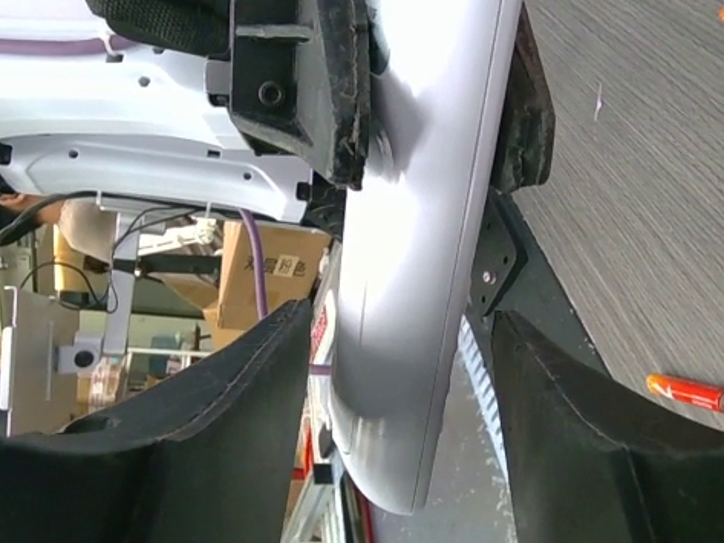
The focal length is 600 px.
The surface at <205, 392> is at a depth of 9.0 cm.
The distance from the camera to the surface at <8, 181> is 39.7 cm.
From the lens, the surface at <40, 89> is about 30.4 cm away.
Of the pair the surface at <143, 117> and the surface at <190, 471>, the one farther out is the surface at <143, 117>.
